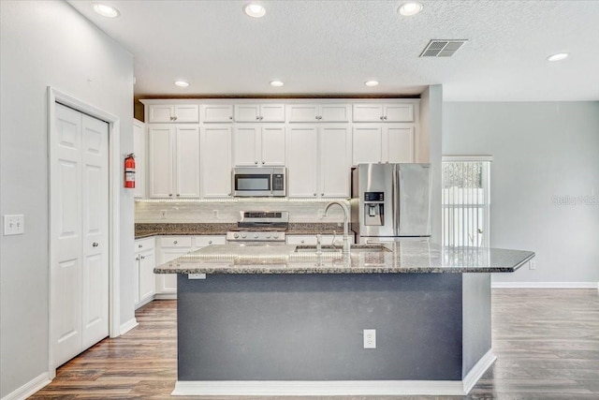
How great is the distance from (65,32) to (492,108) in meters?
5.28

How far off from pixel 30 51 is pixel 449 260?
2.95 m

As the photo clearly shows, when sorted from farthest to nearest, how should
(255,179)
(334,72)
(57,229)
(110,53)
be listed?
(255,179), (334,72), (110,53), (57,229)

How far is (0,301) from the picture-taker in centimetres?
195

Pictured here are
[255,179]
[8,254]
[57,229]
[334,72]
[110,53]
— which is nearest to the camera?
[8,254]

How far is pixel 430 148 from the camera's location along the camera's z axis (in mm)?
4320

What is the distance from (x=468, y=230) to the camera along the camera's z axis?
5.05 m

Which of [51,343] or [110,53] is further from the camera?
[110,53]

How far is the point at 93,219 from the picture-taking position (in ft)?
9.48

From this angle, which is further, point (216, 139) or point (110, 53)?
point (216, 139)

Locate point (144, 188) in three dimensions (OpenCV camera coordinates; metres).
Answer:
(-2.11, -0.15, 4.64)

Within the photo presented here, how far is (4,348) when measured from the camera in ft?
6.47

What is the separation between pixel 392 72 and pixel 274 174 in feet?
6.30

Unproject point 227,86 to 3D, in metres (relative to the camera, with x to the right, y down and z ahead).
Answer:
(-0.92, -1.46, 4.38)

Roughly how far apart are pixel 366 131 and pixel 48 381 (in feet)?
13.6

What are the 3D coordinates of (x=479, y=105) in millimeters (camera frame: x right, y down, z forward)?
(2686, -1410, 5082)

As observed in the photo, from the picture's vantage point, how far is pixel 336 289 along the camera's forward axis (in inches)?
85.4

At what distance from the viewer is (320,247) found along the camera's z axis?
244 centimetres

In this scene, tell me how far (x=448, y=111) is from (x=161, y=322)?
4.77 metres

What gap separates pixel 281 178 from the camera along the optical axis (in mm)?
4598

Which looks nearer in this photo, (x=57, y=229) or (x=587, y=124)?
(x=57, y=229)

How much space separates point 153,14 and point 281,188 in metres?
2.50

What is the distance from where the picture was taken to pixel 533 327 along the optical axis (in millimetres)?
3408
